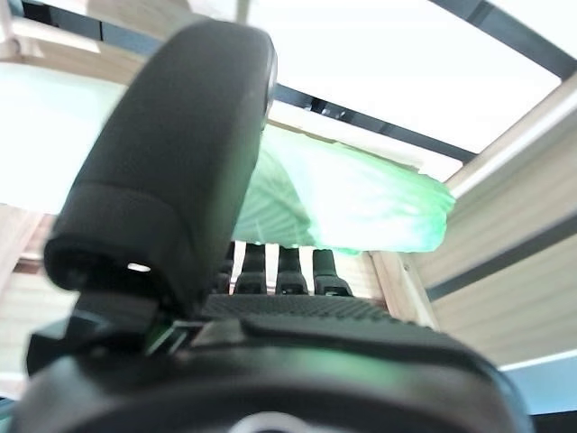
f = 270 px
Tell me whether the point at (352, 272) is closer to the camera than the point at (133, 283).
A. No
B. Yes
A.
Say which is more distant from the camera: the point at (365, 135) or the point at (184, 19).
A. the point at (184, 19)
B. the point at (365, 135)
B.
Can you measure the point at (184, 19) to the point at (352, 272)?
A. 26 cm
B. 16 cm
A.
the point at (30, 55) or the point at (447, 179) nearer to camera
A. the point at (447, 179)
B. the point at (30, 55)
B.
